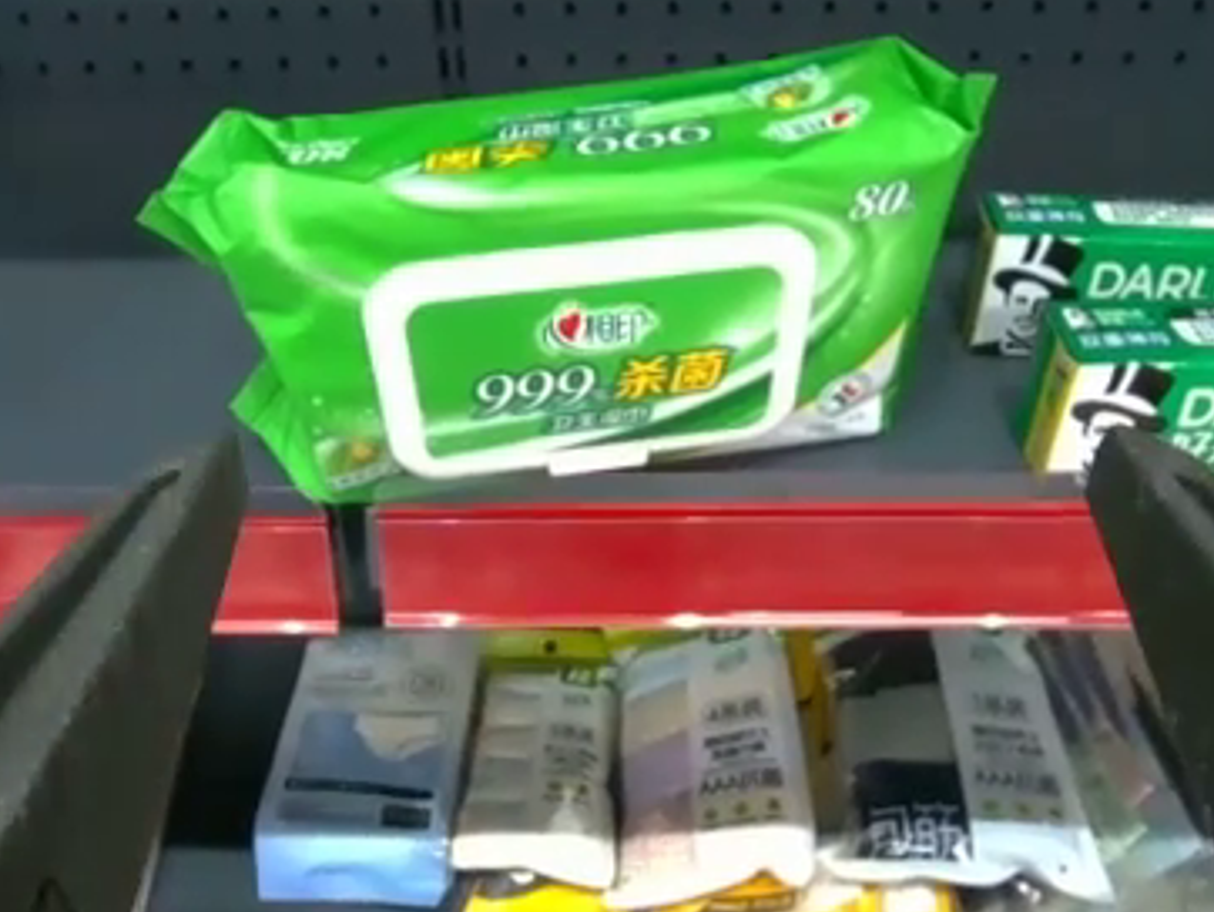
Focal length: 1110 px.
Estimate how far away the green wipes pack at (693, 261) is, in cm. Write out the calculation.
True span ≈ 18.9 cm
Opposite edges: (247, 311), (940, 234)
Span in pixels = √((940 − 247)² + (311 − 234)²) = 697 px
Distance from the camera = focal length × true span / span in pixels = 1110 × 18.9 / 697 = 30.1 cm
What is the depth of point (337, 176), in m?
0.28
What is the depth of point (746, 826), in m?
0.65
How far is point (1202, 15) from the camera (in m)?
0.54
